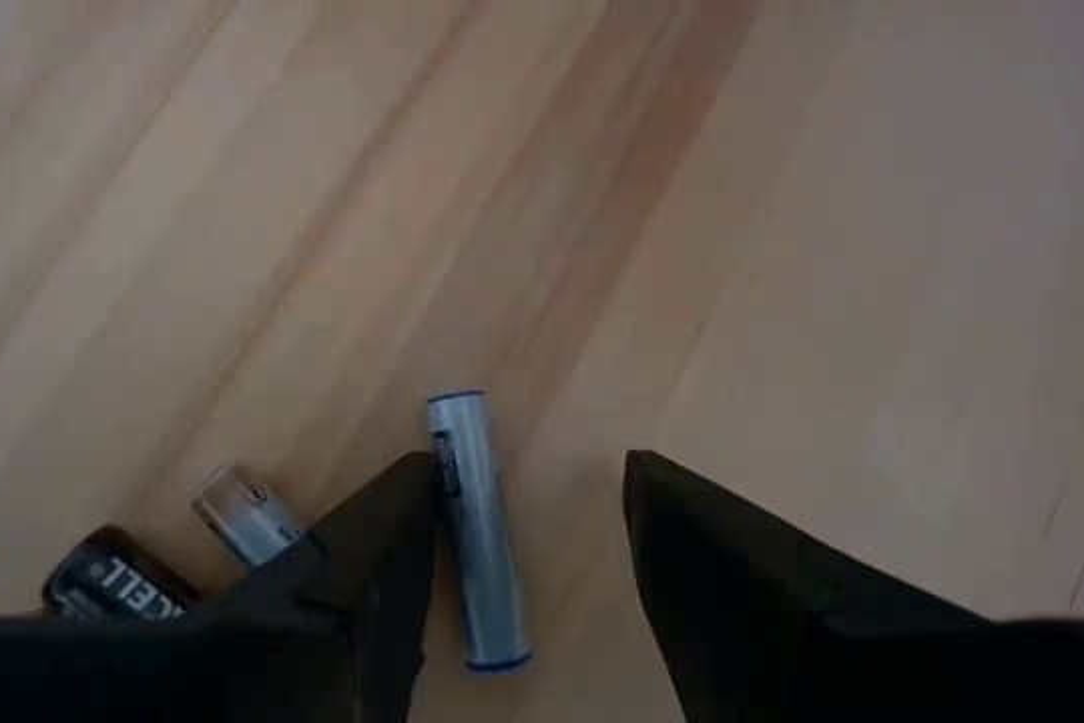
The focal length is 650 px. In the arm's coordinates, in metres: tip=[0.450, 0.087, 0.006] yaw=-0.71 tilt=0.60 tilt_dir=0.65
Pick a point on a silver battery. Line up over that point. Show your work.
Silver battery: at (478, 527)
Going straight down, the gripper lands at: (524, 480)
Gap right in the image ≈ -0.008 m
Gap up in the image ≈ -0.007 m
Image right, in the arm's axes = (cos(yaw), sin(yaw)) = (cos(-0.71), sin(-0.71)) = (0.758, -0.652)
Image up, in the arm's axes = (-sin(yaw), cos(yaw)) = (0.652, 0.758)
Move = gap right · image right + gap up · image up = -0.008 · (0.758, -0.652) + (-0.007) · (0.652, 0.758) = (-0.011, 0.000) m
New position = tip + move = (0.450, 0.087) + (-0.011, 0.000) = (0.439, 0.087) m
Length of the move = √((-0.011)² + 0.000²) = 0.011 m
Lined up before moving (within 0.02 m)? 0.011 < 0.02, so yes
